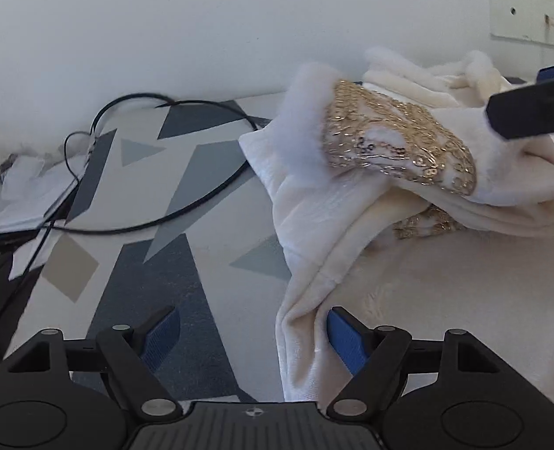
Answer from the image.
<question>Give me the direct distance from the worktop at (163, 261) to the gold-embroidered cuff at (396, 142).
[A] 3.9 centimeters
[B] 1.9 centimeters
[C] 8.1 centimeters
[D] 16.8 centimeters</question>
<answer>[D]</answer>
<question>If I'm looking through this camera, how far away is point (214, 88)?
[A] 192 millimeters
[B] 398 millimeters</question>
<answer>[B]</answer>
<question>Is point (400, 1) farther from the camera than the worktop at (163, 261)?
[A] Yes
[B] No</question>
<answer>[A]</answer>
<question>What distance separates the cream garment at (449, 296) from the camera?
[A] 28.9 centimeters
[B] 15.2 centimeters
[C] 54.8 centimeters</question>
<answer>[B]</answer>
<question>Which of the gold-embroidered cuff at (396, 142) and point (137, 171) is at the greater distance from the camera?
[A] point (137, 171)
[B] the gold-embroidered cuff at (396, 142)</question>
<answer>[A]</answer>
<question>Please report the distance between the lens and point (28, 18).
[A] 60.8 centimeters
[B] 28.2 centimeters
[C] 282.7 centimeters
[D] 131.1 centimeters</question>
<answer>[B]</answer>
